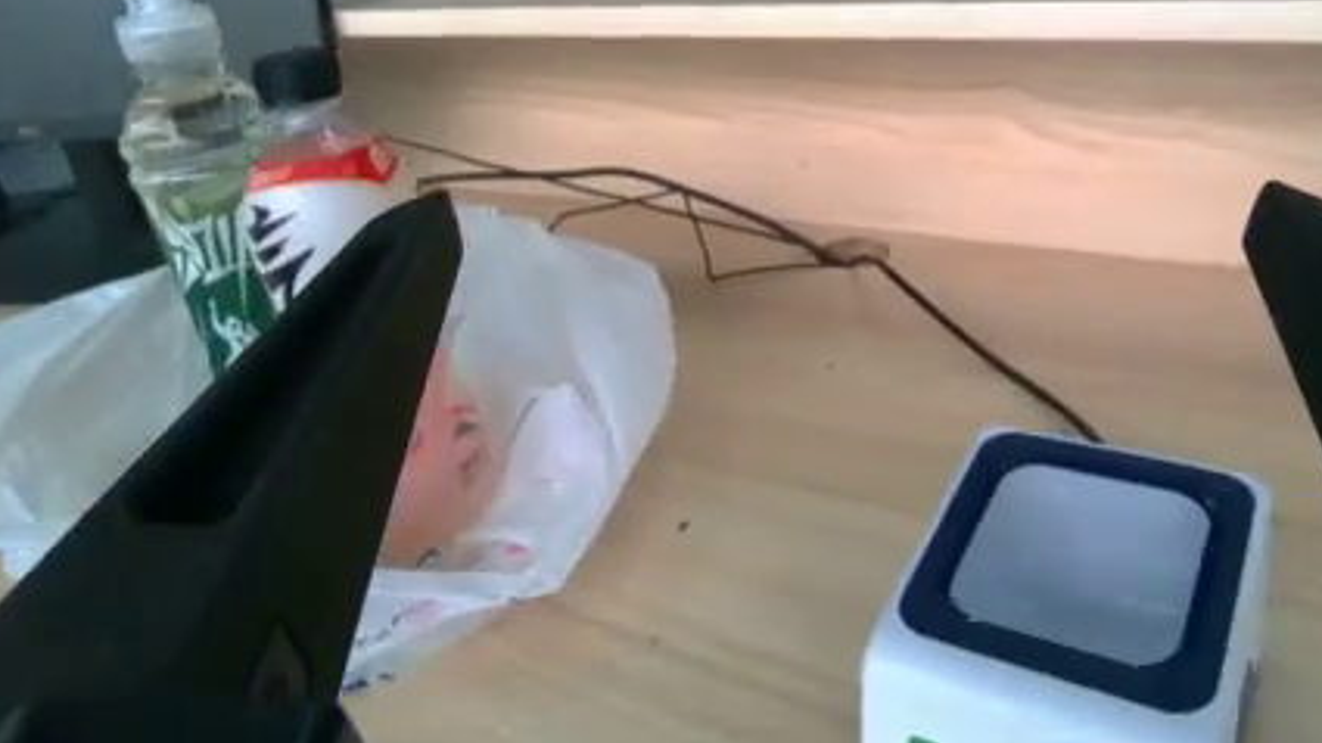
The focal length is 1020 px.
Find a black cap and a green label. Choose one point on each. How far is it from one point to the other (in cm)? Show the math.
Black cap: at (297, 76), depth ≈ 37.1 cm
Green label: at (225, 296), depth ≈ 48.0 cm
Difference in the image plane ≈ 12.1 cm
Depth difference = 48.0 - 37.1 = 10.9 cm
Straight-line distance = sqrt(difference in the image plane^2 + depth difference^2) = sqrt(12.1^2 + 10.9^2) = 16.3 cm
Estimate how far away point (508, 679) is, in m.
0.365
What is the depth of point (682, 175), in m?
0.762
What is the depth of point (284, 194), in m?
0.368
